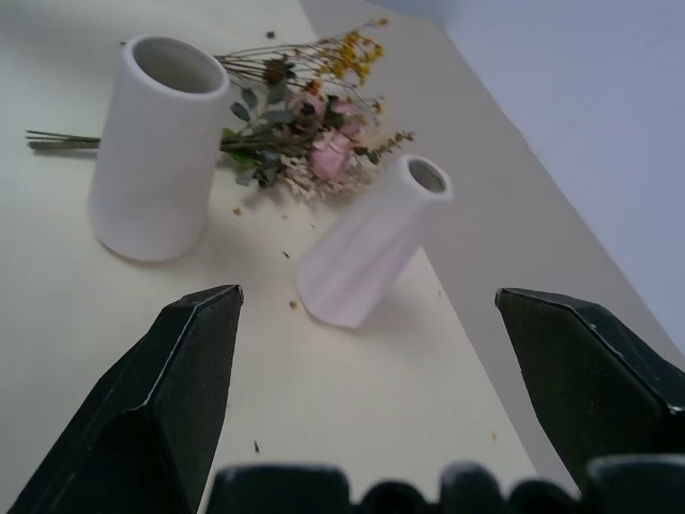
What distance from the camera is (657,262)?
60.2cm

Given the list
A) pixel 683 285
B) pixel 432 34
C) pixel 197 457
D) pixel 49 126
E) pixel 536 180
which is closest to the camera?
pixel 197 457

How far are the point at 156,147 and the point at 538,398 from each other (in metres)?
0.227

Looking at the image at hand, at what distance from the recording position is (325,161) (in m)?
0.400

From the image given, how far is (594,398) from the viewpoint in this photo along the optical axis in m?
0.070

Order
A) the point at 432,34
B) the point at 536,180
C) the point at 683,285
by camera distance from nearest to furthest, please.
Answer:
the point at 683,285 < the point at 536,180 < the point at 432,34

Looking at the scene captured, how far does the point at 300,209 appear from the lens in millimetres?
421

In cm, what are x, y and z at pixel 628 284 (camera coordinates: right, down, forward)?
(44.2, 4.2, 63.3)

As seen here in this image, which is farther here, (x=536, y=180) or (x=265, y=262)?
(x=536, y=180)

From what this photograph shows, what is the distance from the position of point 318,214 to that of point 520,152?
522mm

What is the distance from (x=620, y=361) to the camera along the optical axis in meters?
0.065

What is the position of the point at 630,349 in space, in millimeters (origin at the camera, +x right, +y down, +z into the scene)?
(46, 15, 66)

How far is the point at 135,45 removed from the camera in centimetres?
22.3

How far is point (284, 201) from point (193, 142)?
0.177 meters

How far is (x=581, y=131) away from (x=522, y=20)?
0.245m

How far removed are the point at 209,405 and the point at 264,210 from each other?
0.328 meters

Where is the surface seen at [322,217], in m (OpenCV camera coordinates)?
(-0.015, -0.039, 0.428)

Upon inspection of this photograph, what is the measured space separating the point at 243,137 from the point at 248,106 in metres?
0.087

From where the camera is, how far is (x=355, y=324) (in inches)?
13.84

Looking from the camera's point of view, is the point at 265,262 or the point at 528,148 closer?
the point at 265,262

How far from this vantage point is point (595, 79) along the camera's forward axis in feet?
2.167

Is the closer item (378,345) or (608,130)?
(378,345)

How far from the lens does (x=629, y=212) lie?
62.8cm
